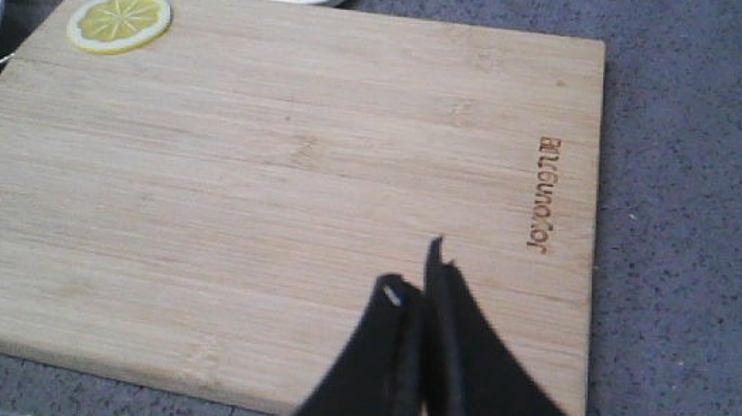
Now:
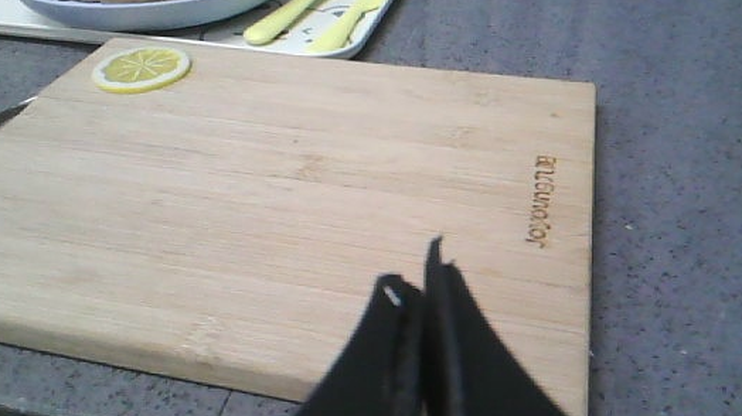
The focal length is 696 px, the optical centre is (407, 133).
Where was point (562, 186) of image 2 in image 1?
[566, 175]
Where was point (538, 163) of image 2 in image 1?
[542, 146]
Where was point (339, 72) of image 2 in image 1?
[331, 26]
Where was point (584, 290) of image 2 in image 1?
[584, 305]
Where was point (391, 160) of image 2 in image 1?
[389, 142]
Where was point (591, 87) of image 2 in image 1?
[600, 45]
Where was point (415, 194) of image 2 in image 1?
[414, 186]
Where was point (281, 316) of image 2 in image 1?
[280, 335]
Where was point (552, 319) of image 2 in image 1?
[552, 339]
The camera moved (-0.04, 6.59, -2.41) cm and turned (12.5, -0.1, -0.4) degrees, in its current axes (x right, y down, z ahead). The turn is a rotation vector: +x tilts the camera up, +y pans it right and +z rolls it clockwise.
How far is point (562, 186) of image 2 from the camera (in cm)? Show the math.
Match in image 1: (566, 175)
Lens distortion: small
Corrected for the turn = (566, 175) rotated by (-12.5, 0.1, 0.4) degrees = (573, 333)
Parallax in y = 333 − 186 = 147 px
Pixels from centre = 333 − 133 = 200 px
Depth = (focal length × move down − pixels from centre × move ahead) ÷ parallax = (696 × 6.59 − 200 × (-2.41)) ÷ 147 = (4586.64 − (-482)) ÷ 147 = 5068.64 ÷ 147 = 34.5 cm
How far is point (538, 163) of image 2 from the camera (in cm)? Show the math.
Match in image 1: (542, 146)
Lens distortion: small
Corrected for the turn = (542, 146) rotated by (-12.5, 0.1, 0.4) degrees = (547, 302)
Parallax in y = 302 − 163 = 139 px
Pixels from centre = 302 − 133 = 169 px
Depth = (focal length × move down − pixels from centre × move ahead) ÷ parallax = (696 × 6.59 − 169 × (-2.41)) ÷ 139 = (4586.64 − (-407.29)) ÷ 139 = 4993.93 ÷ 139 = 35.9 cm
